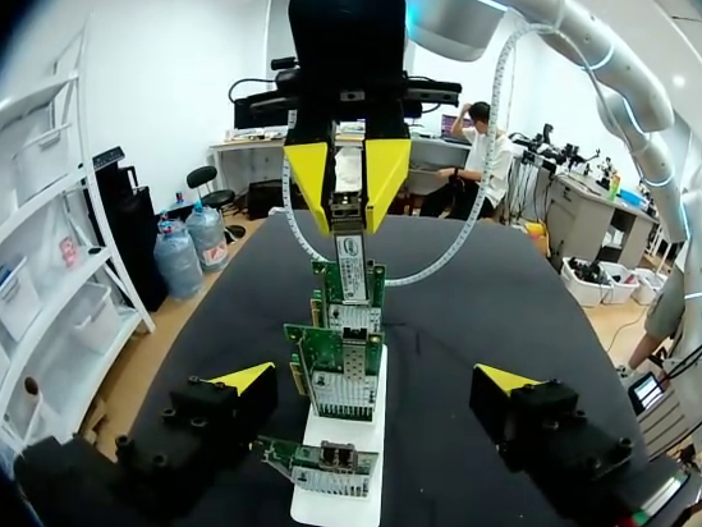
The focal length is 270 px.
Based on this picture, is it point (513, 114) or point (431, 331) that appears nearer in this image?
point (431, 331)

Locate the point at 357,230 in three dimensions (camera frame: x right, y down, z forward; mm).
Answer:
(3, -18, 147)

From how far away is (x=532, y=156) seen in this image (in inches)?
72.30

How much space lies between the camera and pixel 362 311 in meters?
0.247

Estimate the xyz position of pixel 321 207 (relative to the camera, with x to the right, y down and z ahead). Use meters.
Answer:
(-0.016, -0.031, 0.146)

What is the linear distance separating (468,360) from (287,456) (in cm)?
27.4

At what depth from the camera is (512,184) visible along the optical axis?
2205mm

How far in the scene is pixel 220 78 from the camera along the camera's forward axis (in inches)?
83.00

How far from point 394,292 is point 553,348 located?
0.274 m

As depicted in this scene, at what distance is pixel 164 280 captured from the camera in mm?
1427

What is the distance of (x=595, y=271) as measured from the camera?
4.327 ft

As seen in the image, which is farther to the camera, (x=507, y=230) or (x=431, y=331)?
(x=507, y=230)

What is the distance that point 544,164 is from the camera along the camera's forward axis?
65.67 inches

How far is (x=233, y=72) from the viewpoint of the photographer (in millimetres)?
2270

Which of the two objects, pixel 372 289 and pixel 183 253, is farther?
pixel 183 253

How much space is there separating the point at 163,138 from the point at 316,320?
226.5cm

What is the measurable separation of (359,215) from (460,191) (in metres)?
1.936

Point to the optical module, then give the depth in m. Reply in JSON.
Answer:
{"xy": [348, 218], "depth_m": 0.143}
